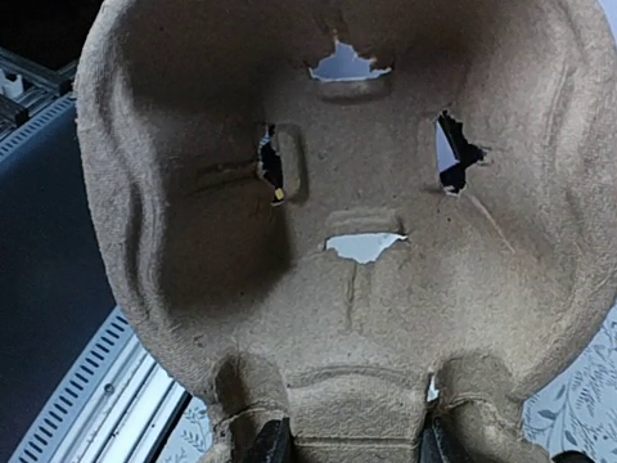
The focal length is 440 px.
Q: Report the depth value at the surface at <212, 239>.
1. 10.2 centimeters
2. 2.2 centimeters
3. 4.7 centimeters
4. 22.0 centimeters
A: 1.
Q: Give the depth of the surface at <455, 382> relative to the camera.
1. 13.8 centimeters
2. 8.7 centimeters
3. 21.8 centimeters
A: 2.
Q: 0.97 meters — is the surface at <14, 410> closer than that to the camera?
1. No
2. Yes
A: 2.
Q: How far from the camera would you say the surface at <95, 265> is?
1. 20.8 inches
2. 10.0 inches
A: 1.
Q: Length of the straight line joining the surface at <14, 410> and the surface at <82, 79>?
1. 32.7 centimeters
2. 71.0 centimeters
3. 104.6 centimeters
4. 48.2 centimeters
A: 4.
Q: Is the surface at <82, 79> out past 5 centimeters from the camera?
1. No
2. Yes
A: 2.
